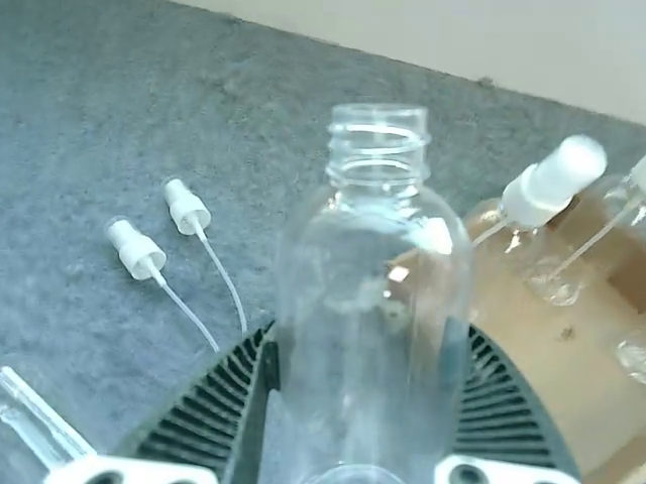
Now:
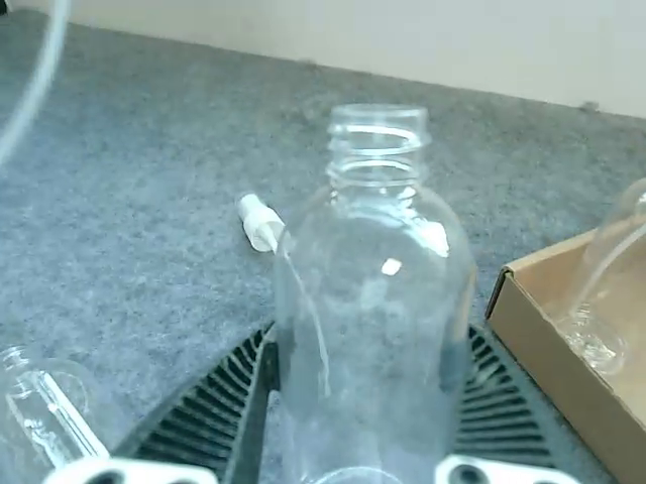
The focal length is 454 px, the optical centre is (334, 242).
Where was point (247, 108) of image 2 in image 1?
[165, 72]
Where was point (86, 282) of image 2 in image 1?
[23, 270]
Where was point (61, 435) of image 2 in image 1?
[26, 412]
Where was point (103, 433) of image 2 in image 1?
[63, 408]
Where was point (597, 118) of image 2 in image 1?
[490, 93]
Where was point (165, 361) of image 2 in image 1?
[109, 343]
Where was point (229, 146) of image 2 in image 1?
[150, 118]
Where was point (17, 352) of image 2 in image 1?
out of view
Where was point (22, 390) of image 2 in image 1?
out of view
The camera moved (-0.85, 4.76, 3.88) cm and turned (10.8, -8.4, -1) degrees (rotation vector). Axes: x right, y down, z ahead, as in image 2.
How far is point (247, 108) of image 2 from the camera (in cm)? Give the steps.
Match in image 1: (165, 72)
Lens distortion: small
Corrected for the turn = (165, 72) rotated by (-10.8, 8.4, 1) degrees = (246, 167)
Disparity in y = 167 − 108 = 59 px
Pixels from centre = 167 − 242 = -75 px
Depth = (focal length × move down − pixels from centre × move ahead) ÷ disparity = (454 × 4.76 − (-75) × 3.88) ÷ 59 = (2161.04 − (-291)) ÷ 59 = 2452.04 ÷ 59 = 41.6 cm
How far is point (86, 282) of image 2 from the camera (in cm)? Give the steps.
Match in image 1: (23, 270)
Lens distortion: small
Corrected for the turn = (23, 270) rotated by (-10.8, 8.4, 1) degrees = (105, 347)
Disparity in y = 347 − 282 = 65 px
Pixels from centre = 347 − 242 = 105 px
Depth = (focal length × move down − pixels from centre × move ahead) ÷ disparity = (454 × 4.76 − 105 × 3.88) ÷ 65 = (2161.04 − 407.4) ÷ 65 = 1753.64 ÷ 65 = 27.0 cm
